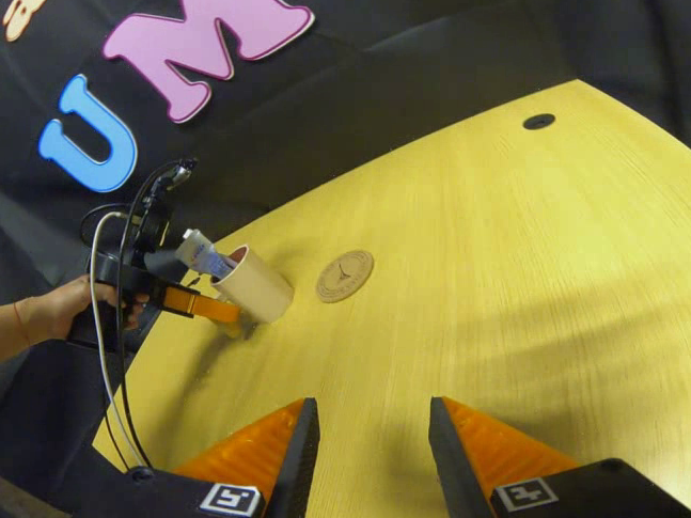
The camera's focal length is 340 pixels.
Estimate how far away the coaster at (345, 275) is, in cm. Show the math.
Real size ≈ 8.9 cm
Opposite edges: (318, 296), (372, 255)
Size in the image = √((372 - 318)² + (296 - 255)²) = 68 px
Distance = focal length × real size / size in the image = 340 × 8.9 / 68 = 44.5 cm
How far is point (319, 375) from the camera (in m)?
0.33
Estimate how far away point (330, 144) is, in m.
0.67
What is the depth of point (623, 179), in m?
0.27
